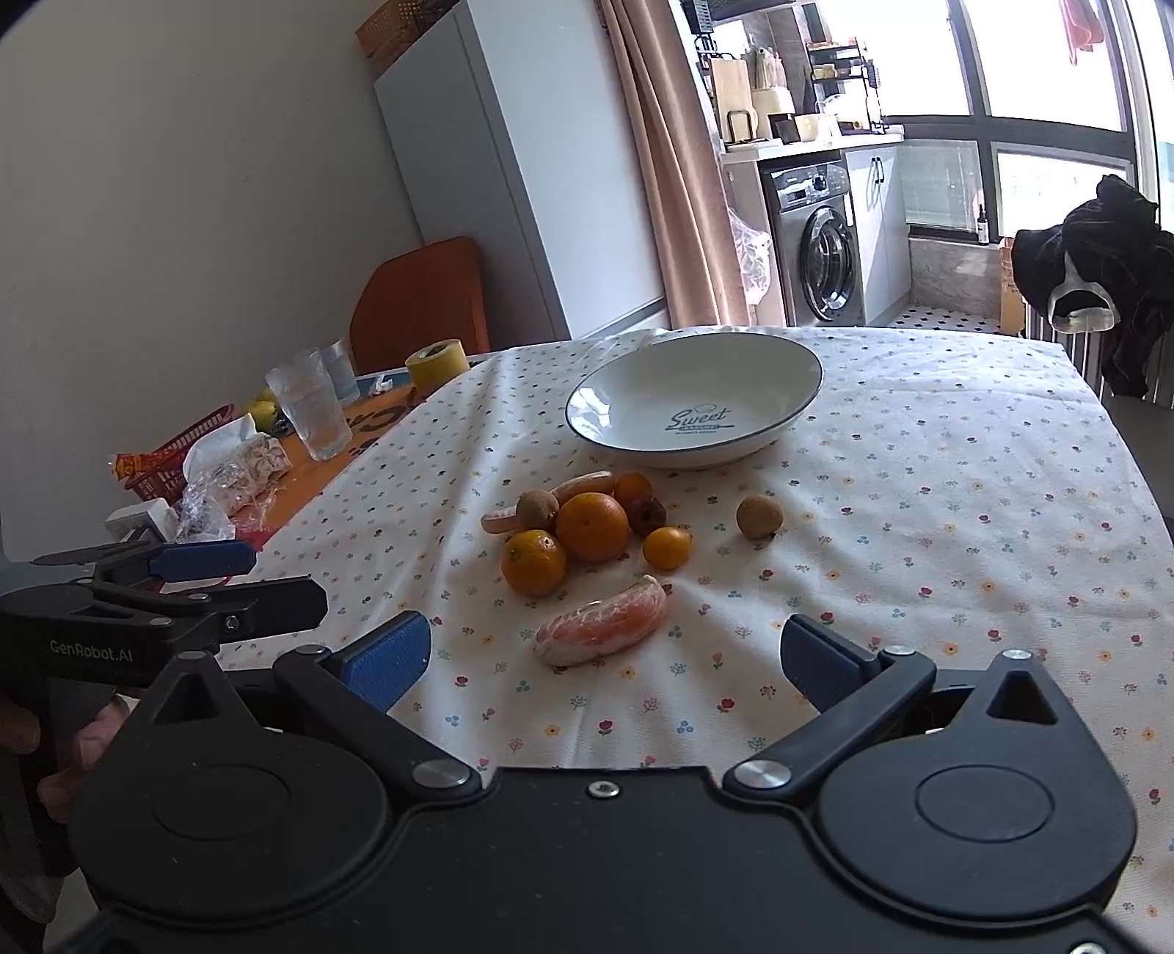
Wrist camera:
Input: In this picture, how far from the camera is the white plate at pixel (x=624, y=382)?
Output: Roughly 19.3in from the viewpoint.
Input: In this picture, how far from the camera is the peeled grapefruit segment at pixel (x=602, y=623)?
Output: Roughly 10.6in from the viewpoint.
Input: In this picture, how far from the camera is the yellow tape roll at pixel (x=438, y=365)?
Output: Roughly 26.6in from the viewpoint.
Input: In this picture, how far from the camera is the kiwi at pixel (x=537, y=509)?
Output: Roughly 13.1in from the viewpoint.
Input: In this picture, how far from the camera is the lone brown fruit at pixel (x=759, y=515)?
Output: Roughly 12.2in from the viewpoint.
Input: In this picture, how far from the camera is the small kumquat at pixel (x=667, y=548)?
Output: Roughly 12.2in from the viewpoint.
